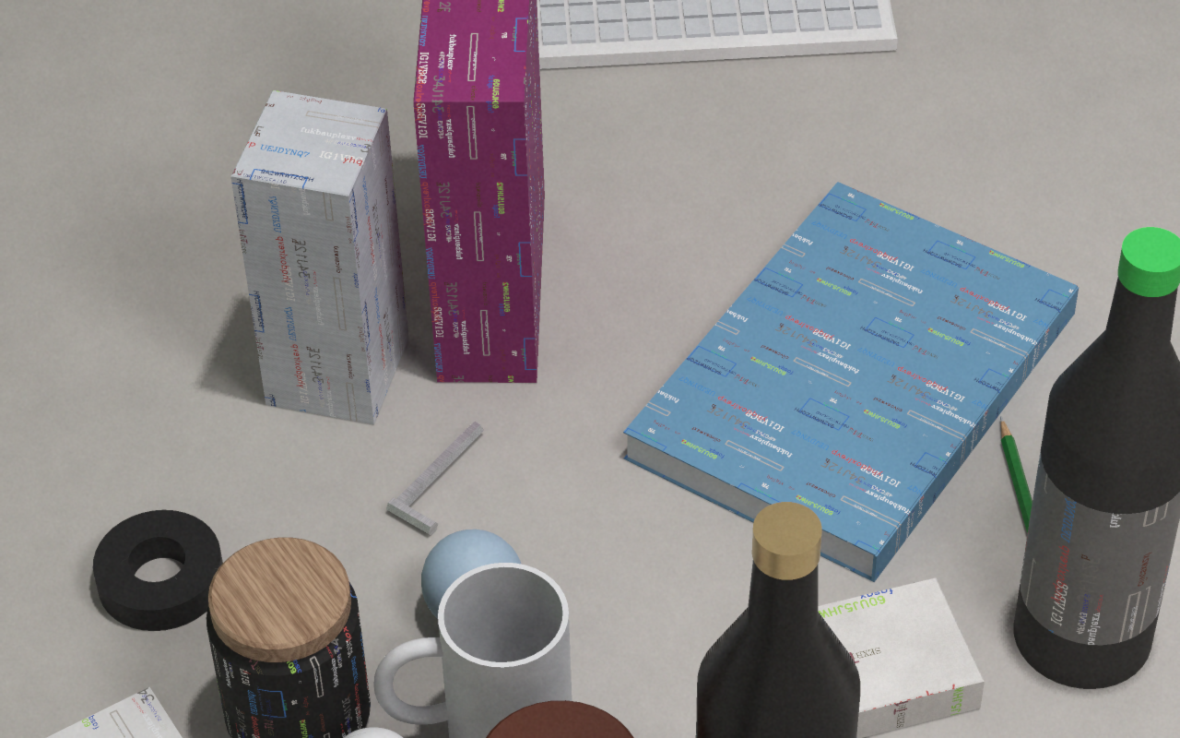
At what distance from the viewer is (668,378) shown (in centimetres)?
166.1

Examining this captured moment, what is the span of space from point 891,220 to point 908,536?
23.1 centimetres

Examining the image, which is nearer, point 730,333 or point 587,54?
point 730,333

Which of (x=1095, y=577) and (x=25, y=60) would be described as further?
(x=25, y=60)

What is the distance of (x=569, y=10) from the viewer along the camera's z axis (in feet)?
6.223

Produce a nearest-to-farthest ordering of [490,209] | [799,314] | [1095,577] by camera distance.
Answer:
1. [1095,577]
2. [490,209]
3. [799,314]

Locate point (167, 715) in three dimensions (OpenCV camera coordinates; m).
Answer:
(-0.225, 0.184, 1.509)

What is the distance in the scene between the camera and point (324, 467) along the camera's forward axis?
1.652 m

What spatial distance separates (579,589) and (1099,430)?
334mm

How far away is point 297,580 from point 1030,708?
1.318 feet

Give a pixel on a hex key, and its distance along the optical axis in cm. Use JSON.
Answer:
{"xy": [428, 478], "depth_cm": 163.5}

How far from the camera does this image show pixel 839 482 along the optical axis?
160.6 cm

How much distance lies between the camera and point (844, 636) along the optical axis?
5.023ft

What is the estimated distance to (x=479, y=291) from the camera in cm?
163.5

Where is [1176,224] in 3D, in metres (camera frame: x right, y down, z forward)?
(0.367, -0.090, 1.773)

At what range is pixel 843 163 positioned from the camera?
1815mm

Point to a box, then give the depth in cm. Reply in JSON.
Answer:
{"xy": [323, 255], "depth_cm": 157.3}

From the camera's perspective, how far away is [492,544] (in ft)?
5.061

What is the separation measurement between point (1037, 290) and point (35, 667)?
2.063 ft
